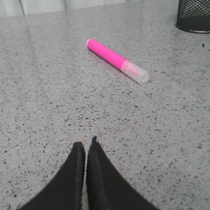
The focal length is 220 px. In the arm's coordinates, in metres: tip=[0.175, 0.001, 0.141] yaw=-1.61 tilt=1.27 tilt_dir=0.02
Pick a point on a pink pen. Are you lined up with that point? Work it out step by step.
Pink pen: at (117, 59)
Spot straight below the gripper: (96, 196)
Error right in the picture ~ 0.033 m
Error up in the picture ~ 0.168 m
Picture right, in the arm's axes = (cos(yaw), sin(yaw)) = (cos(-1.61), sin(-1.61)) = (-0.039, -0.999)
Picture up, in the arm's axes = (-sin(yaw), cos(yaw)) = (0.999, -0.039)
Move = error right * picture right + error up * picture up = 0.033 * (-0.039, -0.999) + 0.168 * (0.999, -0.039) = (0.167, -0.040) m
Target = tip + move = (0.175, 0.001) + (0.167, -0.040) = (0.342, -0.039) m
Distance to move = sqrt(0.167**2 + (-0.040)**2) = 0.172 m
Lined up (within 0.02 m)? 0.172 >= 0.02, so no
